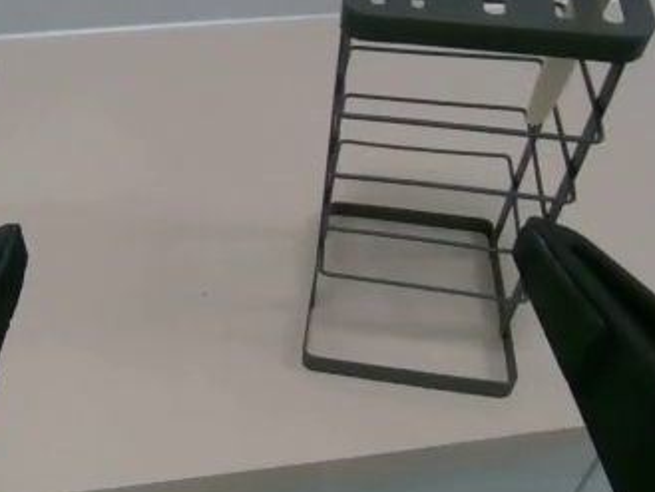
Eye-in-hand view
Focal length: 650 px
larger camera distance the spot at pixel (484, 267) or the spot at pixel (319, 481): spot at pixel (484, 267)
direct distance the spot at pixel (431, 106)–the spot at pixel (484, 267) (centimeters): 21.8
the spot at pixel (431, 106) depth estimate (centimeters): 59.5
estimated depth of the spot at pixel (160, 285) (centimeters): 38.7
Distance (the spot at pixel (114, 228), the spot at pixel (311, 216)) (centimeters): 13.6
